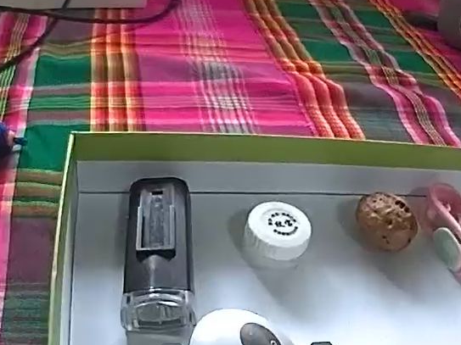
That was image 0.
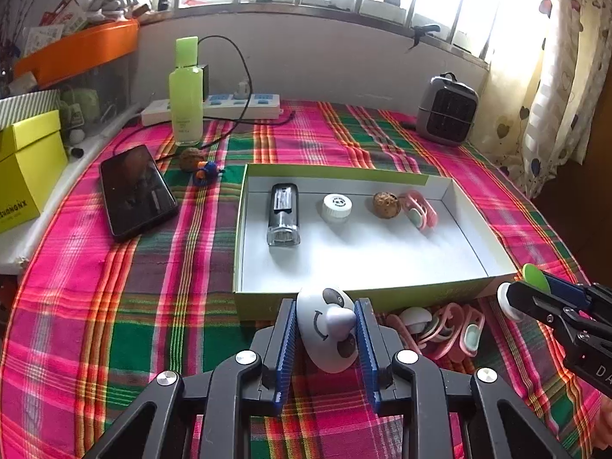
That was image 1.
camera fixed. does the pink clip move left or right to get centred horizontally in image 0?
Left.
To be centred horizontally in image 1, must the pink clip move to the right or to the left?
Left.
